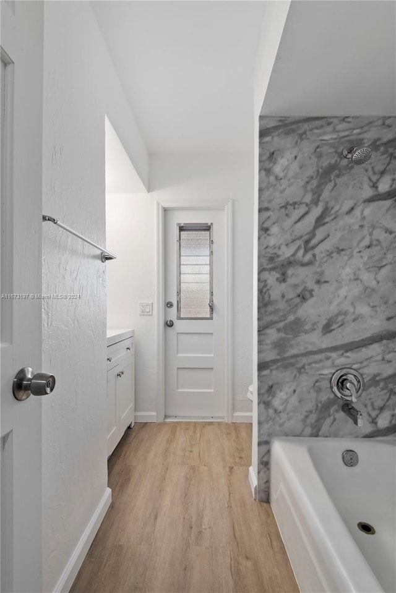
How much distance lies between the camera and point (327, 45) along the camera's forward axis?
1.28 meters

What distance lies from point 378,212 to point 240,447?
73.1 inches

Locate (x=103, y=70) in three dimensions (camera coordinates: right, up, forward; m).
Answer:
(-0.48, 1.15, 1.76)

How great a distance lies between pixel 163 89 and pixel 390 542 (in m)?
2.66

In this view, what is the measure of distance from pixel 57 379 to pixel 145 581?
875 millimetres

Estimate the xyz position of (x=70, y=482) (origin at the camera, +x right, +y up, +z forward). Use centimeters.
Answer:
(-49, -71, 133)

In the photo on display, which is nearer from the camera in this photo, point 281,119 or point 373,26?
point 373,26

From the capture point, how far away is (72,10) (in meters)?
1.36

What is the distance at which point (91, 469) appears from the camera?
1.59m

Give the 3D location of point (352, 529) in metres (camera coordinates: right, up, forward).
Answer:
(0.67, -1.00, 1.50)

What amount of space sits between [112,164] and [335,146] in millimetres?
1494

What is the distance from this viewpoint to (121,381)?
2.62 meters

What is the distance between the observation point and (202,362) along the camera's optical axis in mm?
3232

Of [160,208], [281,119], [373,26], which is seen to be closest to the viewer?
[373,26]

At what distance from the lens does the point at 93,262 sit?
163cm

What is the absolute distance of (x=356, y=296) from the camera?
182 cm

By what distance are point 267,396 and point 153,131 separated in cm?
217

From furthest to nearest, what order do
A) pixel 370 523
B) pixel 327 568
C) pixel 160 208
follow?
pixel 160 208 → pixel 370 523 → pixel 327 568

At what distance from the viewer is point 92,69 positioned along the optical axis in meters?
1.60

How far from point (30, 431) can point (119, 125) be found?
6.29ft

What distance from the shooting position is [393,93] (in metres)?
1.60

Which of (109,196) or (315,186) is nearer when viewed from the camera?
(315,186)
